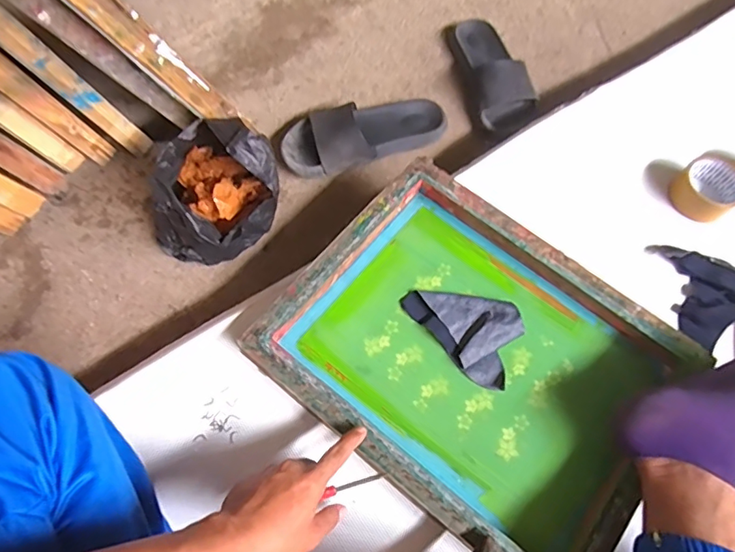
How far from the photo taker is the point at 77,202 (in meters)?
0.807

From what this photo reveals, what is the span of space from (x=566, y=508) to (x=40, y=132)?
83.9 centimetres

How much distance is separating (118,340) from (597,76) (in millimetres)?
876

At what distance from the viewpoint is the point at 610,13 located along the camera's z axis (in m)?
1.028

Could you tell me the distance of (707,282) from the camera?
693 millimetres

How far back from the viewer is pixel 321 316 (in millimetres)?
677

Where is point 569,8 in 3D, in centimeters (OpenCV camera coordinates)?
(39.9, -52.6, 102.5)

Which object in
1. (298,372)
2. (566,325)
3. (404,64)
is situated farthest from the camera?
(404,64)

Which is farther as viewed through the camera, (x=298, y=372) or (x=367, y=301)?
(x=367, y=301)

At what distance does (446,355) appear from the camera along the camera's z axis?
0.656 metres

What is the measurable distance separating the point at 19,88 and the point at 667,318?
89.5 cm

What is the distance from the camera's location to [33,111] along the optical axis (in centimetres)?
70.4

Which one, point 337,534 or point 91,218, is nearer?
point 337,534

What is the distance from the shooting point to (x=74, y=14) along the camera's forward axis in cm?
55.4

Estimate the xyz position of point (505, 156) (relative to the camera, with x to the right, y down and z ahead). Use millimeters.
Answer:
(208, -179, 781)

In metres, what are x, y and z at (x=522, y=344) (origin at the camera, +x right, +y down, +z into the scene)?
(0.198, 0.087, 0.666)

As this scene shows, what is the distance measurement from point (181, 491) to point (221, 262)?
12.51 inches

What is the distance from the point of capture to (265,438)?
61.1 cm

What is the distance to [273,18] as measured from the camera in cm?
99.8

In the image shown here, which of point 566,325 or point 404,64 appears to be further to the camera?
point 404,64

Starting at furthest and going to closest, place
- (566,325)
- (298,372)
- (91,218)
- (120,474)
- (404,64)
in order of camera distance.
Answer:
(404,64), (91,218), (566,325), (298,372), (120,474)

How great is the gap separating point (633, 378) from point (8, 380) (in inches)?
26.67

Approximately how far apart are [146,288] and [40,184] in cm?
21.6
